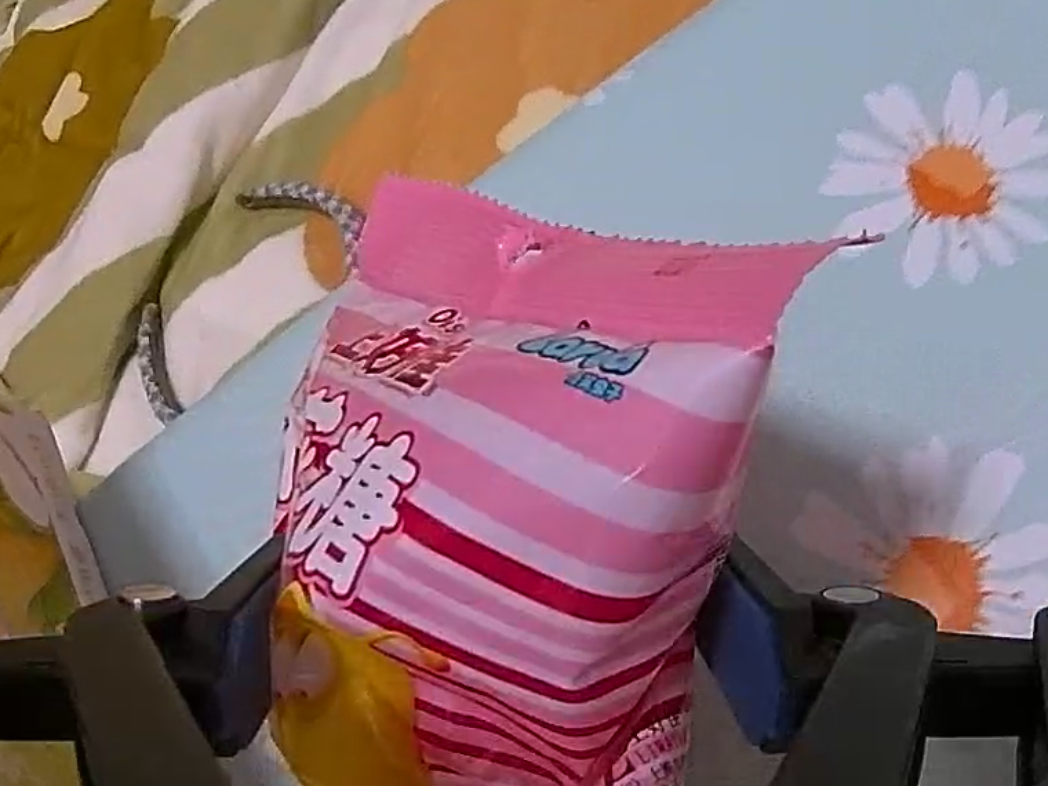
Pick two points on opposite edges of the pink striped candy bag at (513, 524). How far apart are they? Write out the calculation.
Actual size ≈ 7.2 cm
Opposite edges: (424, 781), (613, 239)
Size in pixels = √((613 - 424)² + (781 - 239)²) = 574 px
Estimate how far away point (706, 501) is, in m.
0.111
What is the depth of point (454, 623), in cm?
11.5
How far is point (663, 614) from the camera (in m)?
0.113
